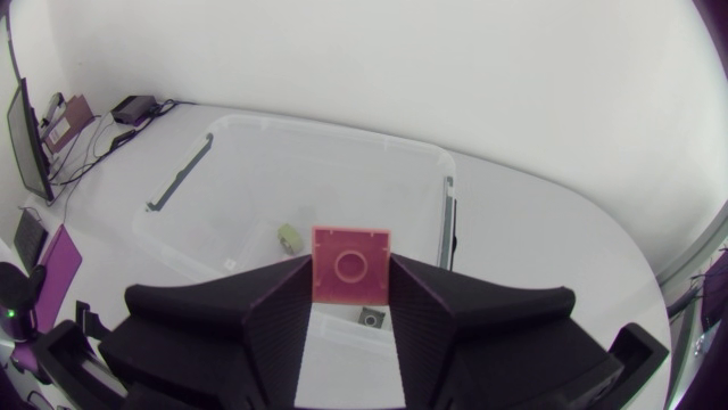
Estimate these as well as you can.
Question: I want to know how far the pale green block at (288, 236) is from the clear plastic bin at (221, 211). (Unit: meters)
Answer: 0.099

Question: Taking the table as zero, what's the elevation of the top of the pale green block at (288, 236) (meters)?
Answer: 0.035

